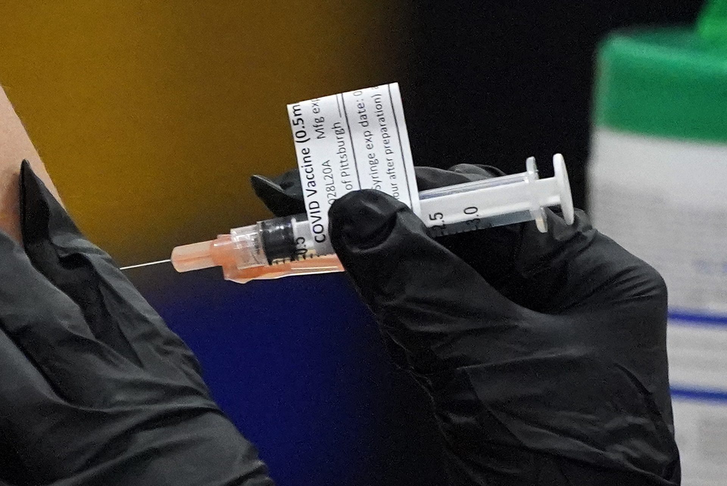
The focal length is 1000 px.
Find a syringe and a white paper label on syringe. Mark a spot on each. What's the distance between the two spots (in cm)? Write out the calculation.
Syringe: at (436, 215), depth ~ 21.4 cm
White paper label on syringe: at (352, 151), depth ~ 21.1 cm
Difference across the image ~ 2.2 cm
Depth difference = 21.4 - 21.1 = 0.3 cm
Distance = sqrt(difference across the image**2 + depth difference**2) = sqrt(2.2**2 + 0.3**2) = 2.2 cm
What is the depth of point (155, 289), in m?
0.300
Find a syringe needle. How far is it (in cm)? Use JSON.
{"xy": [145, 264], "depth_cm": 29.5}
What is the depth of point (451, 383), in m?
0.222
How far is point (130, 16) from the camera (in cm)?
28.0
